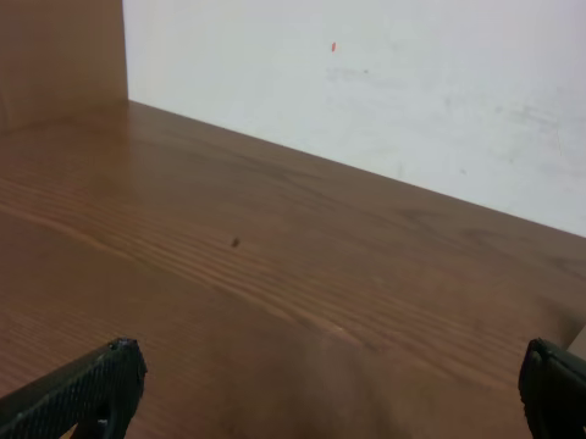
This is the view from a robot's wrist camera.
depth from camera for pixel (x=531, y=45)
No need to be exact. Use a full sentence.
The camera is separated from pixel (x=531, y=45) by 46 cm.

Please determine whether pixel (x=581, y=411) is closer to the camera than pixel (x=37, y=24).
Yes

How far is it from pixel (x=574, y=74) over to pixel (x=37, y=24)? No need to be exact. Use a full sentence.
The actual distance between pixel (x=574, y=74) and pixel (x=37, y=24) is close to 69 cm.

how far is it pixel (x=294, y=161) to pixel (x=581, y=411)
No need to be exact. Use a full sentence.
The straight-line distance between pixel (x=294, y=161) and pixel (x=581, y=411) is 56 cm.

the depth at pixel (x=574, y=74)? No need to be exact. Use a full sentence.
In camera coordinates, pixel (x=574, y=74) has a depth of 46 cm.

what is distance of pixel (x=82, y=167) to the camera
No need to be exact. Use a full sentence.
The z-distance from the camera to pixel (x=82, y=167) is 51 cm.

